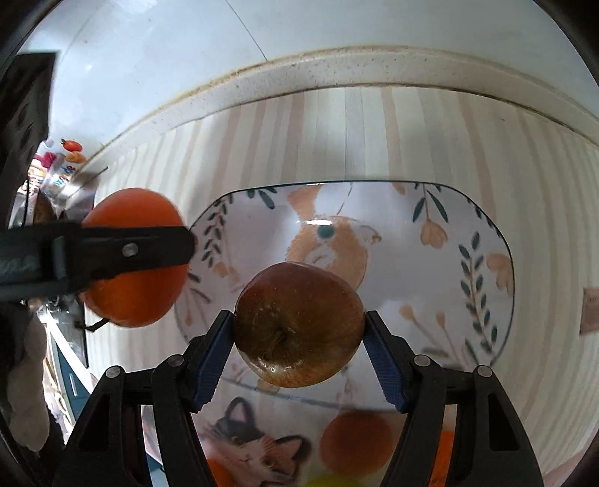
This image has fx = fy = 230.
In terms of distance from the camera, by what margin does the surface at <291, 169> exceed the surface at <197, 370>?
13.6 centimetres
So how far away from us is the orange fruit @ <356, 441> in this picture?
11.2 centimetres
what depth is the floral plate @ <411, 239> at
15.1 centimetres
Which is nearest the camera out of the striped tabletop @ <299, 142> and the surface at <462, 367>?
the surface at <462, 367>
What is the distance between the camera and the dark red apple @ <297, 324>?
8.8 centimetres
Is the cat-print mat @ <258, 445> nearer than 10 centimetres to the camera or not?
no
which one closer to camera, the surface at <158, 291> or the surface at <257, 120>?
the surface at <158, 291>
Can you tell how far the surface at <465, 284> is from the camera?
13.3 centimetres
